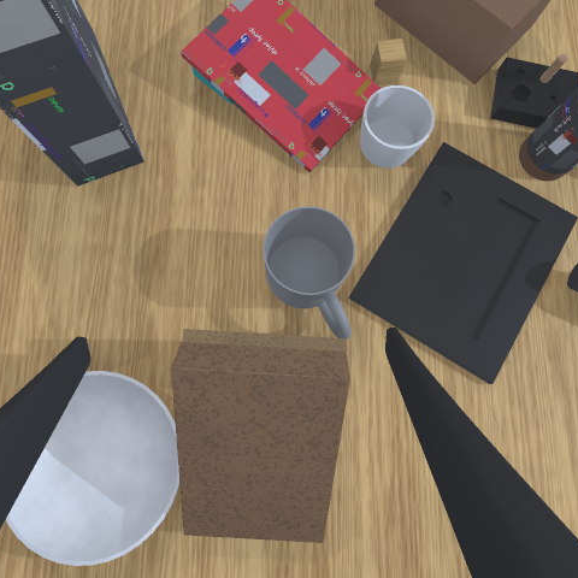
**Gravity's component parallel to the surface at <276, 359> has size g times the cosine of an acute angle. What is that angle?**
40°

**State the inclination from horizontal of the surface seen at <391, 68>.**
90°

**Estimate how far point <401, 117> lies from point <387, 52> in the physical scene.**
60 millimeters

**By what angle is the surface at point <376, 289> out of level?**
0°

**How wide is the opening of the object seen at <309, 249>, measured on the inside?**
67 millimeters

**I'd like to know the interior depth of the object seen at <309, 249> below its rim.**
67 millimeters

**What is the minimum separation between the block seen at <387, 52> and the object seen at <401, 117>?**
34 millimeters

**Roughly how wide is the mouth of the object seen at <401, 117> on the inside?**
58 millimeters

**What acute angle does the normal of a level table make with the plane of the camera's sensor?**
78°

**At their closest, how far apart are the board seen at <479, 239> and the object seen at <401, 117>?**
19 millimeters

